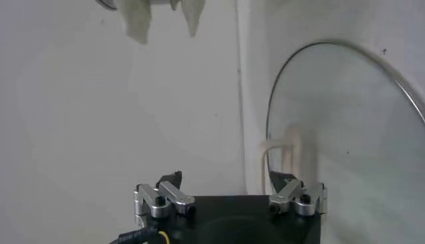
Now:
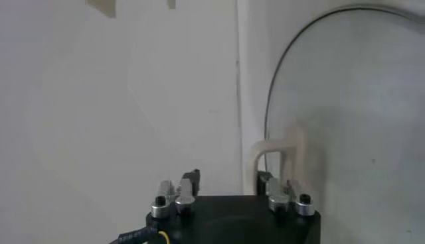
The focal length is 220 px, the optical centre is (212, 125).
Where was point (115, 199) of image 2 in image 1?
[130, 196]
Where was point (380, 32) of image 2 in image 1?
[347, 64]
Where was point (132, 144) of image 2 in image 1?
[145, 146]
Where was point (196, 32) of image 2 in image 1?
[202, 45]
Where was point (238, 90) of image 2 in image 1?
[239, 96]
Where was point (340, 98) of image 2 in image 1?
[324, 107]
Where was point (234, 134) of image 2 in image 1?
[236, 136]
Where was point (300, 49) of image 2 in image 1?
[294, 67]
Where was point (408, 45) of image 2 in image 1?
[363, 75]
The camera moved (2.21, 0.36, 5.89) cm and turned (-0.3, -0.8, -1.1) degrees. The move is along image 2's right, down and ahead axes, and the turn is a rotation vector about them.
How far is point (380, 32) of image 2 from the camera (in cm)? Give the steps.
Match in image 1: (347, 64)
Lens distortion: small
Without the rotation = (347, 64) rotated by (0.3, 0.8, 1.1) degrees = (353, 65)
Shift in y = 65 - 32 = 33 px
Pixels from centre = 65 - 125 = -60 px
Depth = (focal length × move down - pixels from centre × move ahead) / shift = (220 × 0.36 - (-60) × 5.89) / 33 = (79.2 - (-353.4)) / 33 = 432.6 / 33 = 13.1 cm
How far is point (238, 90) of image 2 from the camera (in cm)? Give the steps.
Match in image 1: (239, 96)
Lens distortion: small
Without the rotation = (239, 96) rotated by (0.3, 0.8, 1.1) degrees = (243, 95)
Shift in x = 243 - 238 = 5 px, too small to triangulate
Depth by eye ≈ 51.7 cm
